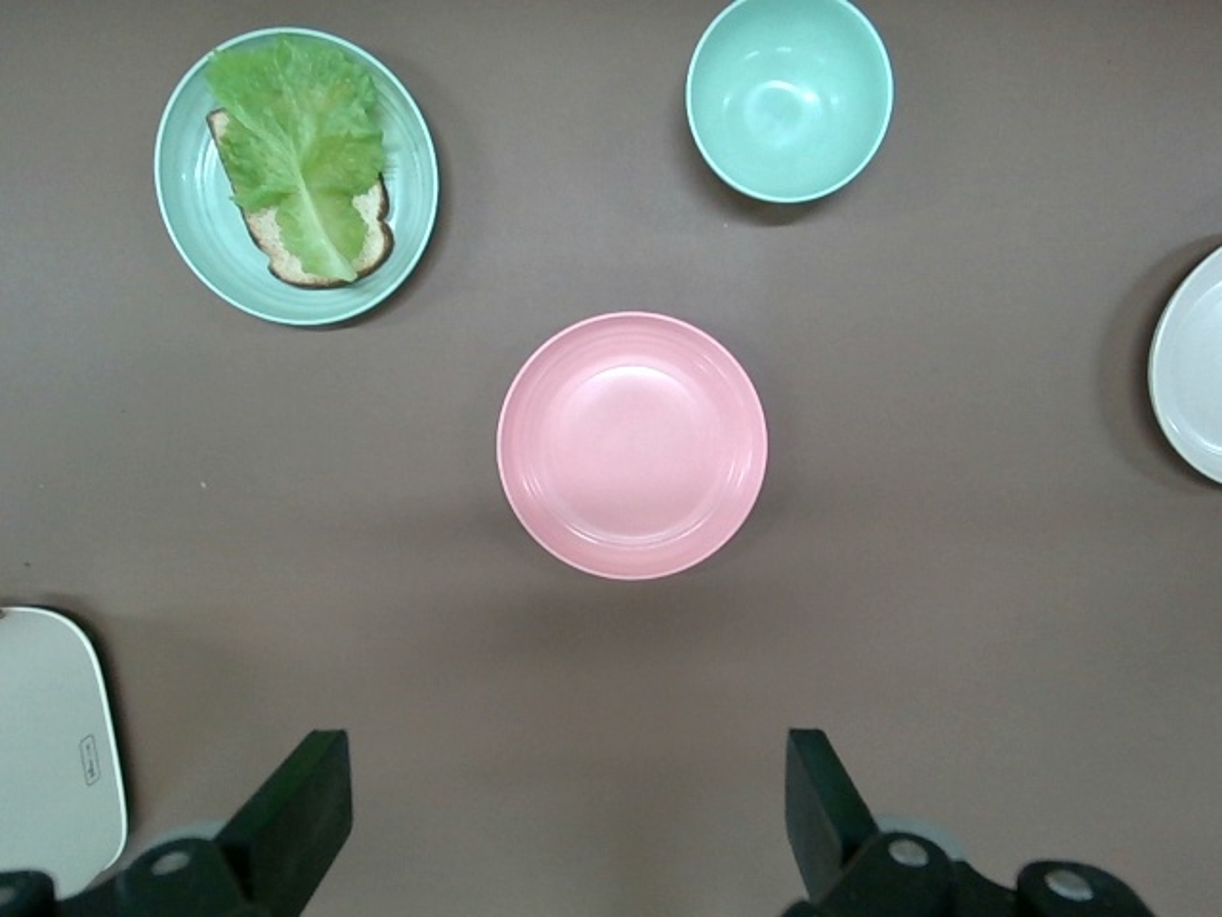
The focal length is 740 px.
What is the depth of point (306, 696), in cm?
60.0
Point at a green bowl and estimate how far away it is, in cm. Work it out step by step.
Location: (791, 86)
Endpoints: (686, 101), (892, 101)
Span in pixels = 892 − 686 = 206 px
Actual span ≈ 13.5 cm
Depth = focal length × actual span ÷ span in pixels = 740 × 13.5 ÷ 206 = 48.5 cm
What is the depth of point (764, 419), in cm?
56.3
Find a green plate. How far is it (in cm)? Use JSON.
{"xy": [201, 218], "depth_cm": 53.1}
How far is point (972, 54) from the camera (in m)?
0.520
